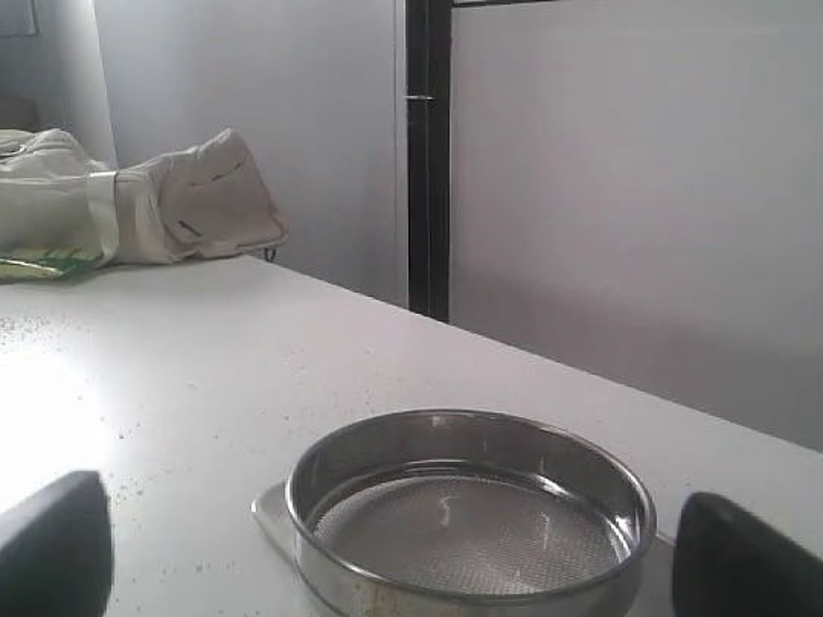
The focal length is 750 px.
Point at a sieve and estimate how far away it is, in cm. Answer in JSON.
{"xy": [473, 541], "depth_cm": 49.3}
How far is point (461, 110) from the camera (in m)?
1.398
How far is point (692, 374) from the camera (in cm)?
121.6
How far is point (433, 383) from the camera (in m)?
0.748
